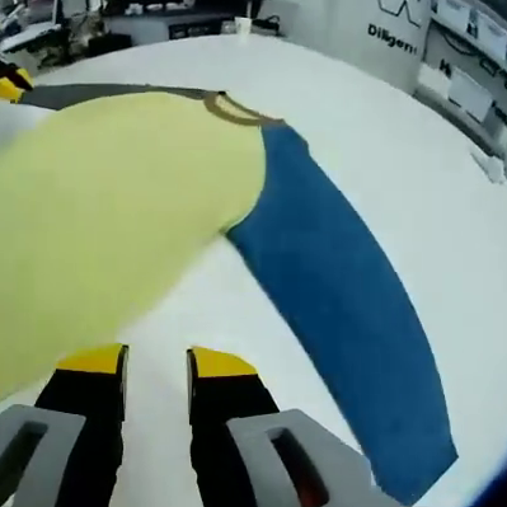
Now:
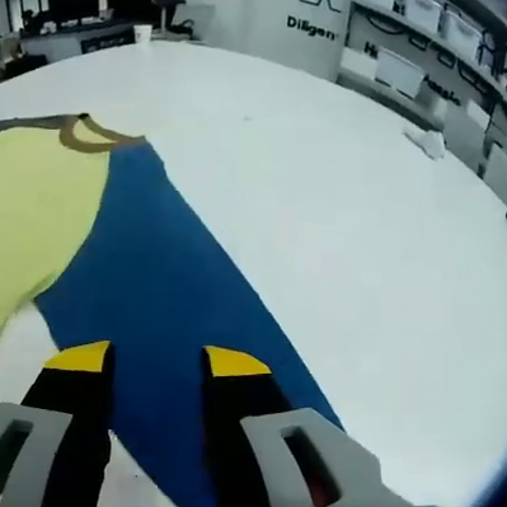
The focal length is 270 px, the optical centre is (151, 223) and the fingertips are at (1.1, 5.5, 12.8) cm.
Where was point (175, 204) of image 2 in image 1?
[323, 181]
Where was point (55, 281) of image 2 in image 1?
[242, 221]
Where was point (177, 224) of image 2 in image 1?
[327, 199]
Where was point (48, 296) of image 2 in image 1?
[242, 234]
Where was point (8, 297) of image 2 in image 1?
[197, 231]
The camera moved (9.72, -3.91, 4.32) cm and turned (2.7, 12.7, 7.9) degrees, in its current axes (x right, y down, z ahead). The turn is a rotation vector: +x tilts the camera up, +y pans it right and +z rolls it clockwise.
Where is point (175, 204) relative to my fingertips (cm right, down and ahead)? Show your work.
Same point in image 1: (323, 181)
Lens distortion: too large to triangulate
Estimated depth ~ 23.6 cm
Right of the camera = (x - centre x) * depth / focal length = (175 - 151) * 23.6 / 270 = 2.1 cm
Down from the camera = (y - centre y) * depth / focal length = (204 - 223) * 23.6 / 270 = -1.7 cm
From the fingertips = (right, down, depth) - fingertips = (2.1, -1.7, 23.6) - (1.1, 5.5, 12.8) = (1.0, -7.2, 10.8) cm
Would closing now pinch that exact spot? no
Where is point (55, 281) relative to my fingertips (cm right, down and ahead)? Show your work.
Same point in image 1: (242, 221)
Lens distortion: too large to triangulate
Estimated depth ~ 18.6 cm
Right of the camera ~ -7.1 cm
Down from the camera ~ 4.3 cm
From the fingertips = (right, down, depth) - fingertips = (-7.1, 4.3, 18.6) - (1.1, 5.5, 12.8) = (-8.2, -1.2, 5.8) cm
Would closing now pinch that exact spot? no
